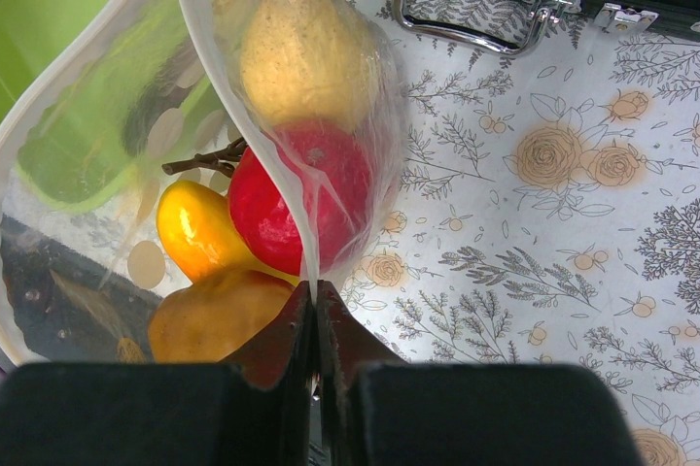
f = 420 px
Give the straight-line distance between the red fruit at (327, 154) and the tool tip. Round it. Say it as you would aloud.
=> Two inches
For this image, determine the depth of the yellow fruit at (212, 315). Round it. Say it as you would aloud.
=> Eight inches
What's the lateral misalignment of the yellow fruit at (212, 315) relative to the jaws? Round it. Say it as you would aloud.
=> Two inches left
